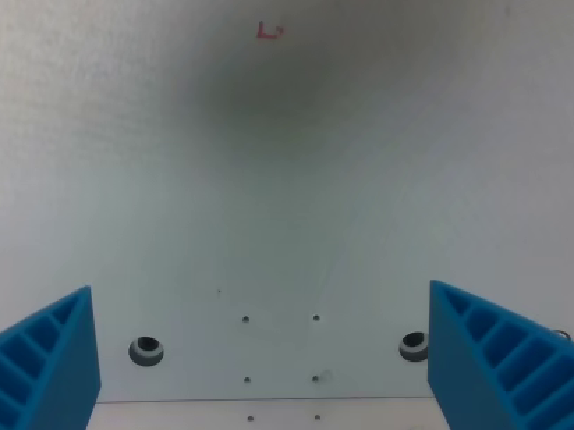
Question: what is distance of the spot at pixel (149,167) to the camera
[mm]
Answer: roughly 502 mm

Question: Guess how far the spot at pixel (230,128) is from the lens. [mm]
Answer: roughly 493 mm

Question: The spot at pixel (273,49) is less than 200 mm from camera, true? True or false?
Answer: false

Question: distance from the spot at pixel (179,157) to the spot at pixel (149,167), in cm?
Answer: roughly 1.9 cm

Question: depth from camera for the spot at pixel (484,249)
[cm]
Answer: roughly 53.6 cm

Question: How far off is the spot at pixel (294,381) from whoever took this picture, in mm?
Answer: roughly 575 mm

